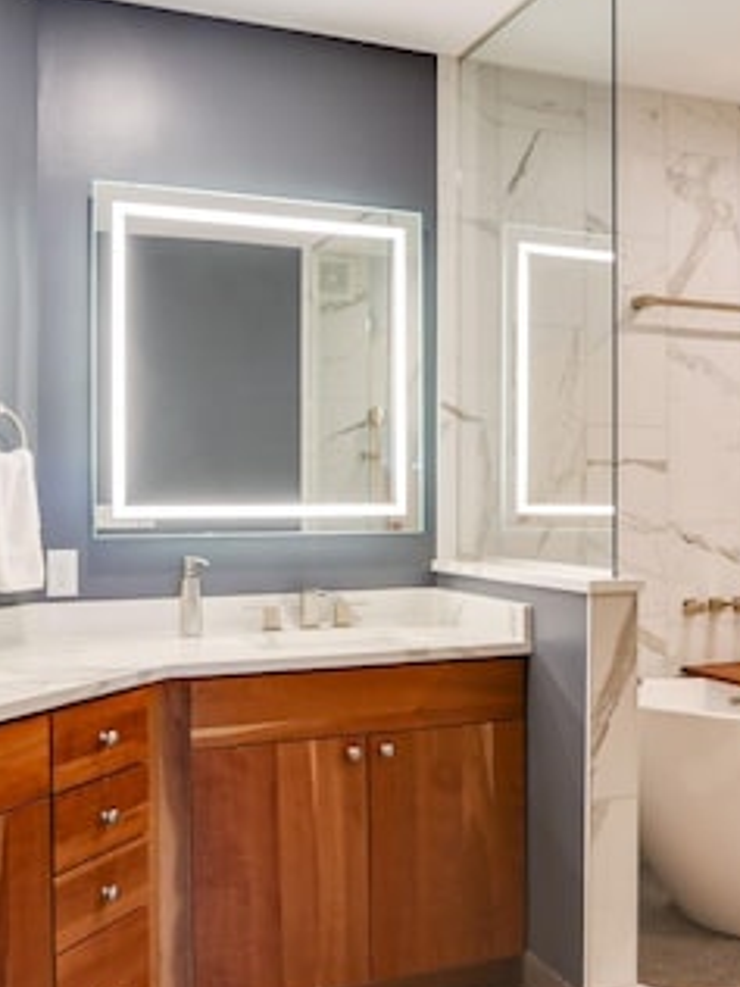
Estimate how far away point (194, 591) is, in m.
2.840
